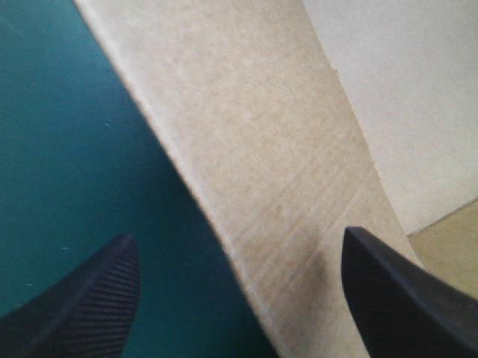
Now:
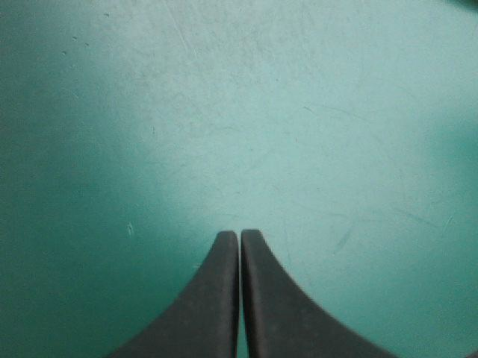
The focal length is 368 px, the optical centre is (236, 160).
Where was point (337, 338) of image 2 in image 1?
on the gripper
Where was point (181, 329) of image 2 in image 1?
on the gripper
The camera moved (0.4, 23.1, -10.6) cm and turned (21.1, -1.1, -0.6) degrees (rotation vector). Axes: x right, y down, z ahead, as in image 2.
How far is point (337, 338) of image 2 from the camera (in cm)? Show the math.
Match in image 1: it moves with the camera, so can't triangulate
Depth ≈ 6.2 cm
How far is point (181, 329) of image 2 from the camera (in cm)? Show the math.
Match in image 1: it moves with the camera, so can't triangulate
Depth ≈ 6.7 cm
